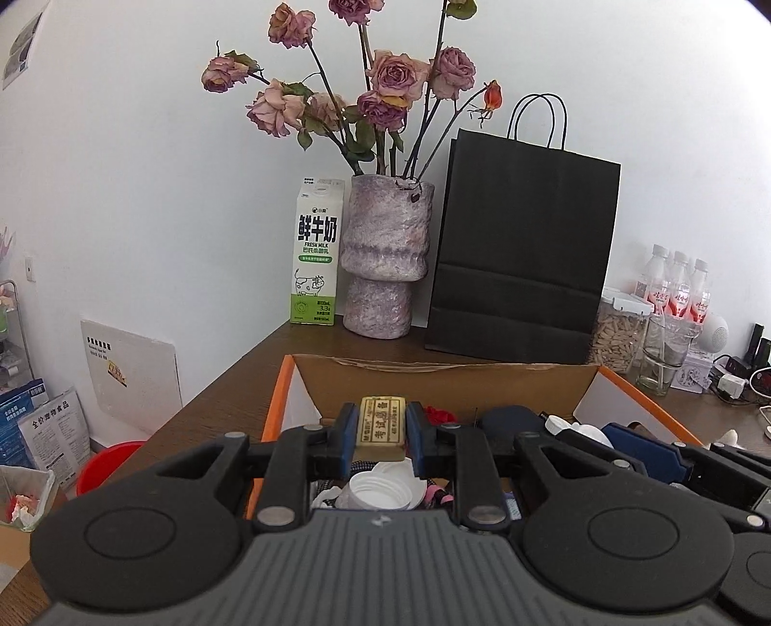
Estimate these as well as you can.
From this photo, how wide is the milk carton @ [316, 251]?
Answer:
About 69 millimetres.
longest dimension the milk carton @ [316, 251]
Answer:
About 233 millimetres.
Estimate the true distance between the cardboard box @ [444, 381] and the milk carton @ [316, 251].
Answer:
About 314 millimetres.
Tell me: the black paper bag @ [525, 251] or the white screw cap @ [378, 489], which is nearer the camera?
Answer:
The white screw cap.
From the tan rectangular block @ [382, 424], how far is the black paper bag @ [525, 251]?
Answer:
About 421 millimetres.
